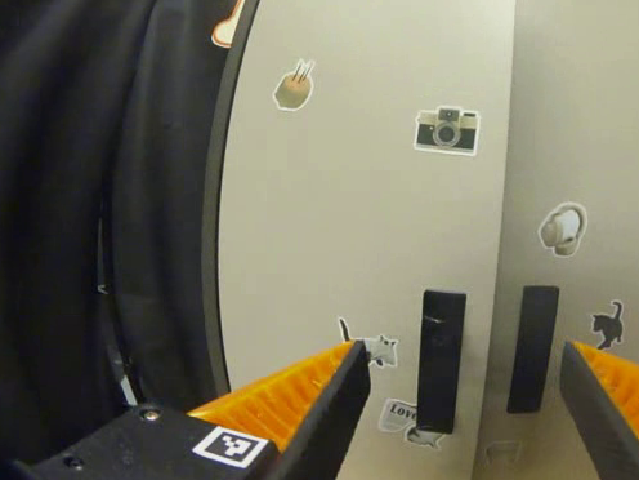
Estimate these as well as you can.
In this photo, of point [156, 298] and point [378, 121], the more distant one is point [156, 298].
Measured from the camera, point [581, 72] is 26.3 centimetres away.
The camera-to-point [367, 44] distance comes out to 29.1 centimetres.
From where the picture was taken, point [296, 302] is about 34.8 centimetres away.
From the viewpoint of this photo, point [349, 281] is 32.2 centimetres away.
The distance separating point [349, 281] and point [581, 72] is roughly 27.7 centimetres.
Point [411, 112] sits 28.0 centimetres from the camera.
